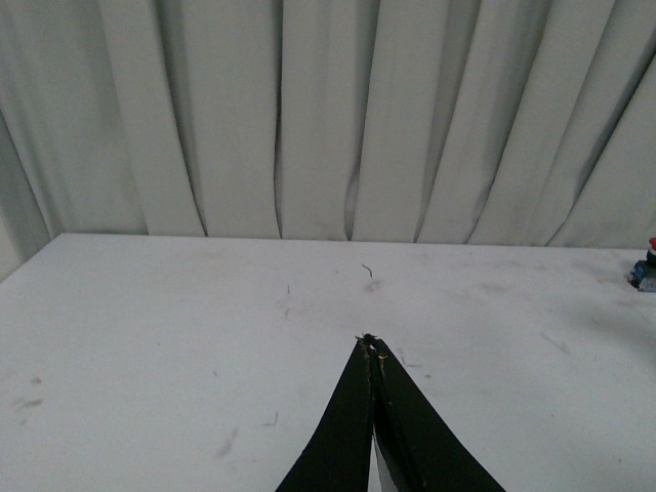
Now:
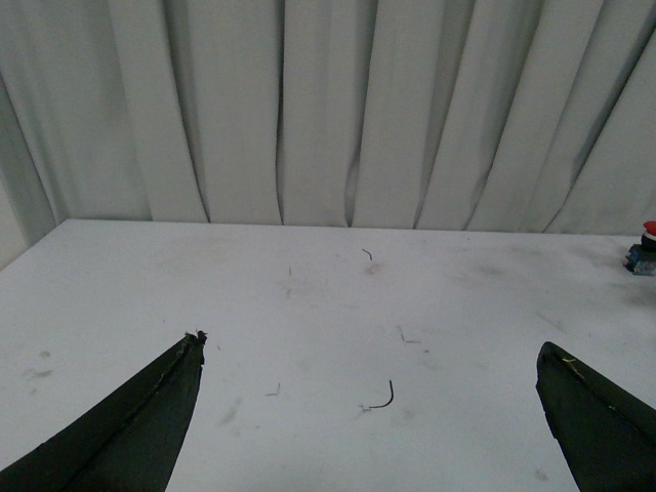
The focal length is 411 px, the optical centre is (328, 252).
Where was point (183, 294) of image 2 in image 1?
[179, 314]
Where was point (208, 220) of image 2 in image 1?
[205, 234]
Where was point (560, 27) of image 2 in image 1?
[565, 41]
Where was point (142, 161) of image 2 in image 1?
[138, 175]
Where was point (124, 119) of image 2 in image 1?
[118, 133]
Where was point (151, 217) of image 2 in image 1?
[147, 231]
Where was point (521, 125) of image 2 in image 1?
[524, 140]
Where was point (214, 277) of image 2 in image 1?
[211, 295]
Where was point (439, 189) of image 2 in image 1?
[440, 203]
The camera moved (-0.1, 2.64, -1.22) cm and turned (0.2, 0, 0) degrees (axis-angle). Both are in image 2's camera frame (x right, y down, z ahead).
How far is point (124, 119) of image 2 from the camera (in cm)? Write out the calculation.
Same point in image 1: (118, 133)
Lens distortion: small
With the camera's turn undone = (118, 133) rotated by (-0.2, 0, 0) degrees = (118, 135)
Disparity in y = 135 - 119 = 16 px
Pixels from centre = 135 - 252 = -117 px
Depth = (focal length × move down - pixels from centre × move ahead) / disparity = (411 × 2.64 - (-117) × (-1.22)) / 16 = (1085.04 - 142.74) / 16 = 942.3 / 16 = 58.9 cm
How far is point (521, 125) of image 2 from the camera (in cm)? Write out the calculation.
Same point in image 1: (524, 140)
Lens distortion: small
With the camera's turn undone = (524, 140) rotated by (-0.2, 0, 0) degrees = (524, 142)
Disparity in y = 142 - 125 = 17 px
Pixels from centre = 142 - 252 = -110 px
Depth = (focal length × move down - pixels from centre × move ahead) / disparity = (411 × 2.64 - (-110) × (-1.22)) / 17 = (1085.04 - 134.2) / 17 = 950.84 / 17 = 55.9 cm
